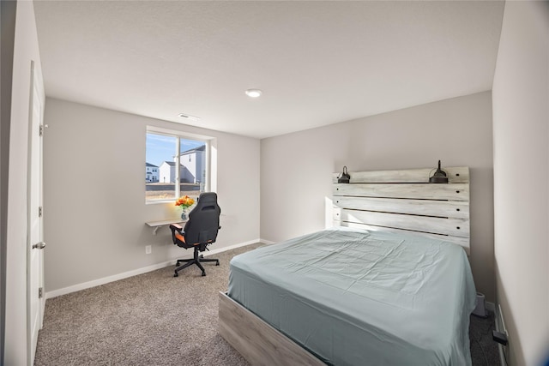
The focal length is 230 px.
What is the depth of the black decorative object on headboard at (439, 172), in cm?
268.2
